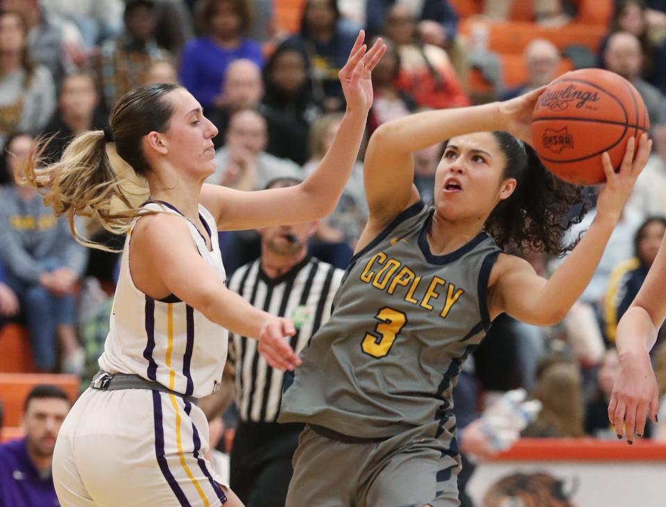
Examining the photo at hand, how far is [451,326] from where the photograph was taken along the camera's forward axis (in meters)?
7.55

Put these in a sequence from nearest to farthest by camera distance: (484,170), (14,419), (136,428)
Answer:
(136,428), (484,170), (14,419)

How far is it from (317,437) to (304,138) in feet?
32.8

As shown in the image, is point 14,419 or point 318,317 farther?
point 14,419

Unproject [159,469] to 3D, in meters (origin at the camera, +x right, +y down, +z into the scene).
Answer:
(-0.49, 0.61, 6.65)

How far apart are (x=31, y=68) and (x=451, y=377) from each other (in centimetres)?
991

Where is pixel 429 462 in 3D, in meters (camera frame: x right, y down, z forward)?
(0.31, 0.66, 7.43)

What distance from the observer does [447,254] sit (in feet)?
25.6

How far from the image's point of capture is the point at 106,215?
7.06 meters

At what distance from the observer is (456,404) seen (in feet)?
37.9

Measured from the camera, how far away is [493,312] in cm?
781

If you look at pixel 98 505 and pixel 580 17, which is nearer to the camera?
pixel 98 505

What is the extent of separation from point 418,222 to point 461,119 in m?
0.62

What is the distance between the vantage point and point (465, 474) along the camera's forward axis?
435 inches

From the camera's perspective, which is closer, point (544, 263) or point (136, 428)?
point (136, 428)

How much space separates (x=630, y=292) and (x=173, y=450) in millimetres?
9474

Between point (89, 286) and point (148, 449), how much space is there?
8.87 meters

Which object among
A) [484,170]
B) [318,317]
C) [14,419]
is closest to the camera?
[484,170]

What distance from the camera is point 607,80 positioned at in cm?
752

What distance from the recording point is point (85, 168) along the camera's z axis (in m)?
7.22

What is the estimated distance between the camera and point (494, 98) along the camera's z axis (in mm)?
22547

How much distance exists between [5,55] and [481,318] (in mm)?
10004

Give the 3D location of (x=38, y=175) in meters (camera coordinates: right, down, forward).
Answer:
(-0.92, -0.24, 7.33)
